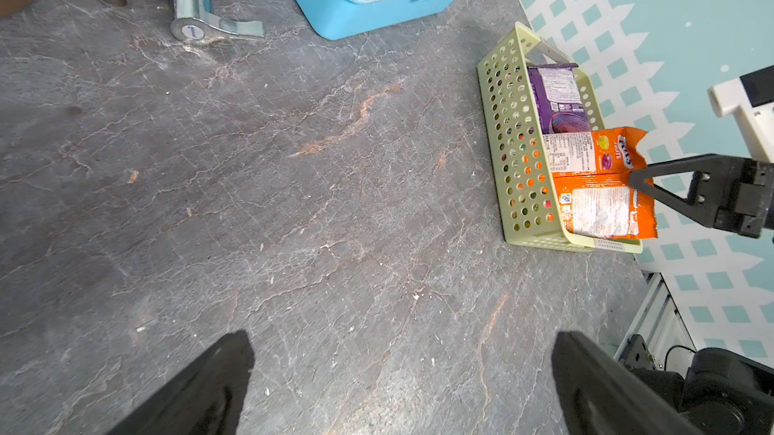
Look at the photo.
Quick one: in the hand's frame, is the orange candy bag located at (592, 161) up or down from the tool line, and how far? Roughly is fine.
0.08m down.
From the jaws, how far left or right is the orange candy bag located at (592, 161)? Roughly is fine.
0.24m to the right.
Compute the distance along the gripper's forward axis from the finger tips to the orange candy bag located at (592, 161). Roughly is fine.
0.29m.
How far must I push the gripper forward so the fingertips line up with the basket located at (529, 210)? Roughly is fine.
0.26m.
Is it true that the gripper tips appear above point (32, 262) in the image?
No.
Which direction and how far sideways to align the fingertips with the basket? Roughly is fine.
0.16m to the right.
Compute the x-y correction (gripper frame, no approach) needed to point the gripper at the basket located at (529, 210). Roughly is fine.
0.16m to the right; 0.12m down.
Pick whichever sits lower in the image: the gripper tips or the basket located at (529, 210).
The gripper tips.
